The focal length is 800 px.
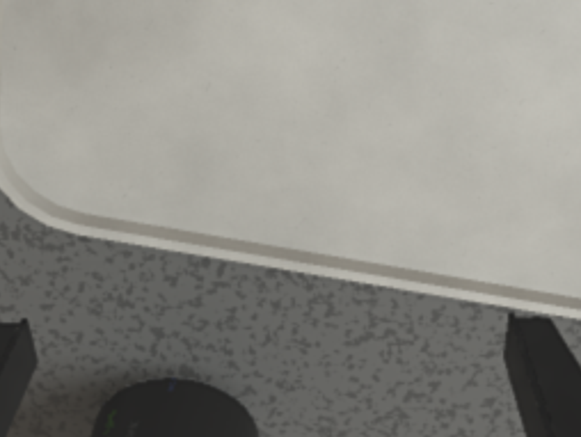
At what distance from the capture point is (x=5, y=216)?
0.311 metres

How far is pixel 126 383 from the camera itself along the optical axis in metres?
0.357

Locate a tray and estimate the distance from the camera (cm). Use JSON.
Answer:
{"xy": [392, 12], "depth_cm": 26.1}

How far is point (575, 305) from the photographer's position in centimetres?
32.0

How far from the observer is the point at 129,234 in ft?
0.988

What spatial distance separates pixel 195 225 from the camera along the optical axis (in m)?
0.308

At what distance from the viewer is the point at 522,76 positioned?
10.75 inches

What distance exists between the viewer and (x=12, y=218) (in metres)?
0.311

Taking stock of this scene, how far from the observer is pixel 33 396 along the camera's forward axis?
362 millimetres

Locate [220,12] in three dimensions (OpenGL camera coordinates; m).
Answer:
(-0.023, 0.068, -0.262)

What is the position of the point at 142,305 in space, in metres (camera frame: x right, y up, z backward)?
(-0.061, -0.035, -0.334)
